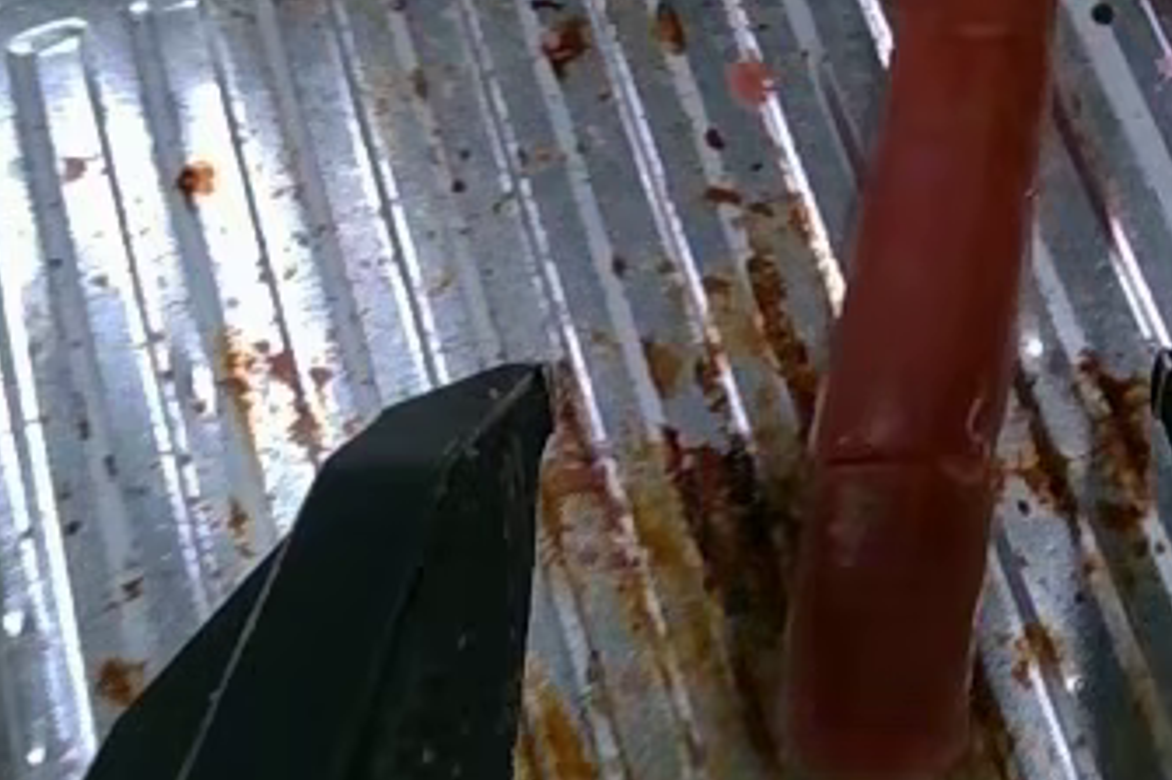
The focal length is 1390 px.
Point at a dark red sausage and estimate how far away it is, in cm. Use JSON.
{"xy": [921, 288], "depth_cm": 11.5}
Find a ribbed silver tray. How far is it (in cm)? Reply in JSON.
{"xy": [12, 78], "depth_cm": 14.5}
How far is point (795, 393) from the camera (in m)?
0.128
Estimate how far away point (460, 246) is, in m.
0.136
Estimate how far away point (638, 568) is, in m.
0.123
